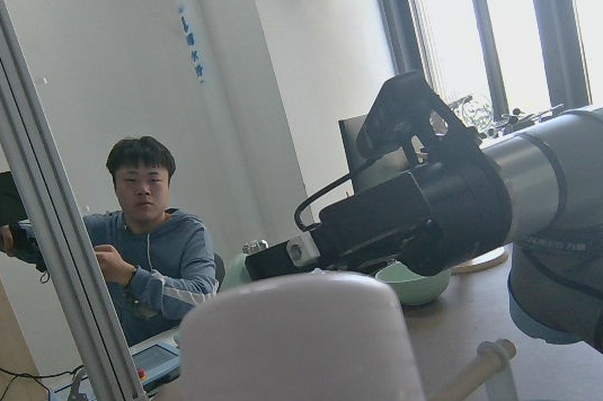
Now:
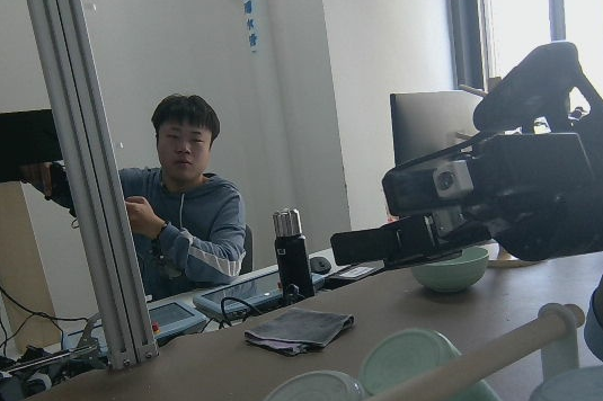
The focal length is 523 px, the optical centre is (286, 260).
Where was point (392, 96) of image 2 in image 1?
[340, 122]
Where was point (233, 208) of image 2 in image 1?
[200, 241]
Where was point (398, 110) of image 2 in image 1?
[347, 133]
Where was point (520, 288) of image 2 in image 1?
[484, 293]
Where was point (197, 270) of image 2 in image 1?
[173, 309]
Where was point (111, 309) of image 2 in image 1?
[96, 366]
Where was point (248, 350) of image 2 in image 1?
hidden
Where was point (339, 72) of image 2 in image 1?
[287, 93]
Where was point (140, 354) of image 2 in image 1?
out of view
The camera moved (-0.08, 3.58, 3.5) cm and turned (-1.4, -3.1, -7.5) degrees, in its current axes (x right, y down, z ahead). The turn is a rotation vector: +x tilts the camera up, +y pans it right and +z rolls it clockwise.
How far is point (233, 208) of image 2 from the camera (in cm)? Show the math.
In image 1: (200, 241)
Lens distortion: small
Corrected for the turn = (200, 241) rotated by (1.4, 3.1, 7.5) degrees = (233, 219)
Disparity in y = 219 - 208 = 11 px
Pixels from centre = 219 - 260 = -41 px
Depth = (focal length · move down - pixels from centre · move ahead) / disparity = (523 · 3.58 - (-41) · 3.5) / 11 = (1872.34 - (-143.5)) / 11 = 2015.84 / 11 = 183.3 cm
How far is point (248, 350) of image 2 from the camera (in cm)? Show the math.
In image 1: hidden, so can't triangulate
Depth by eye ≈ 74.4 cm
